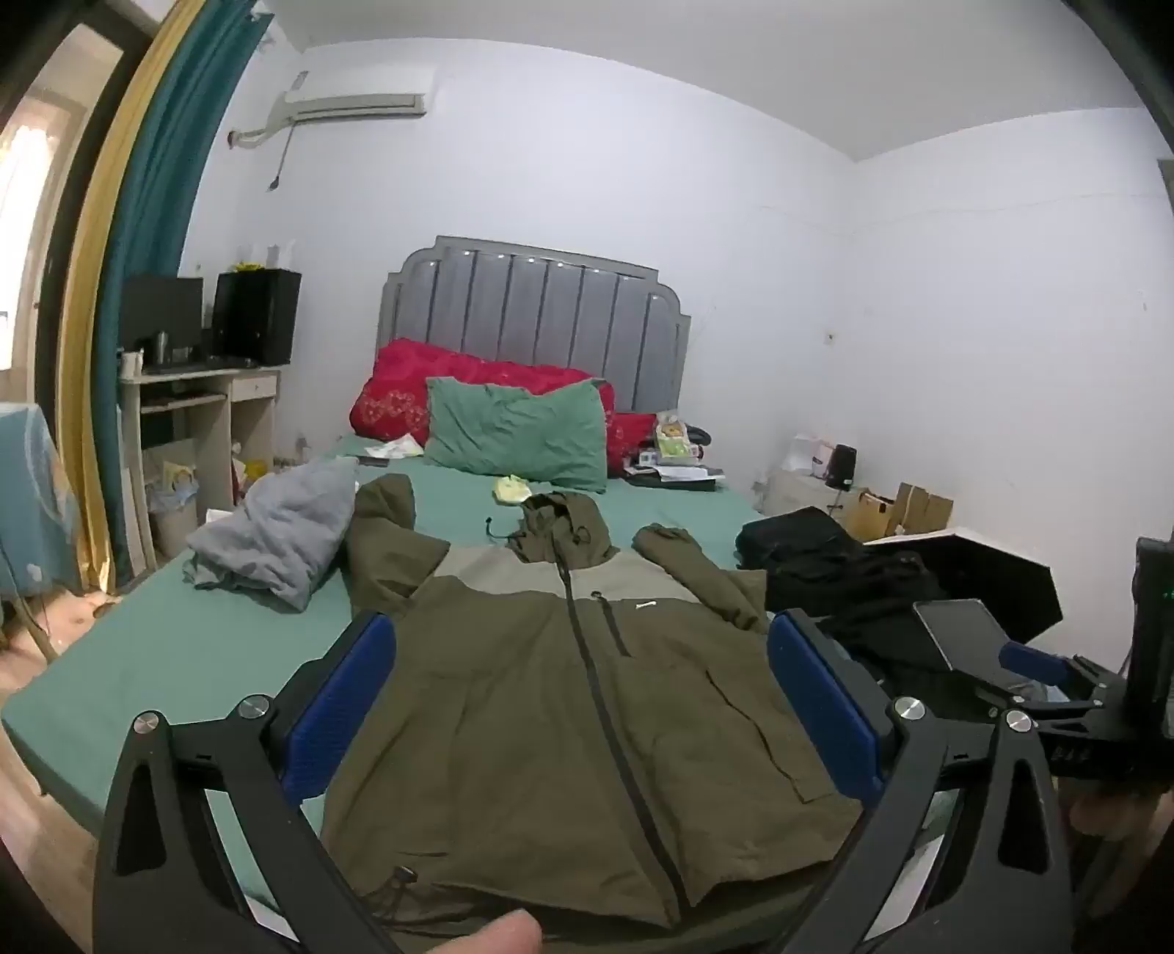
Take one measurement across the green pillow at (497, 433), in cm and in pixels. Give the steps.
Real size: about 60.7 cm
Endpoints: (429, 432), (605, 435)
Size in the image = sqrt((605 - 429)^2 + (435 - 432)^2) = 176 px
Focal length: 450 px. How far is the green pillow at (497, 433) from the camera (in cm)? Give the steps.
Distance = focal length * real size / size in the image = 450 * 60.7 / 176 = 155.2 cm
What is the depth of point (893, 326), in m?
1.986
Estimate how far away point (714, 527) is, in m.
1.252
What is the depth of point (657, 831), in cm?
30.0
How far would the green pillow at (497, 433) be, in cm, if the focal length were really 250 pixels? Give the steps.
Distance = focal length * real size / size in the image = 250 * 60.7 / 176 = 86.2 cm
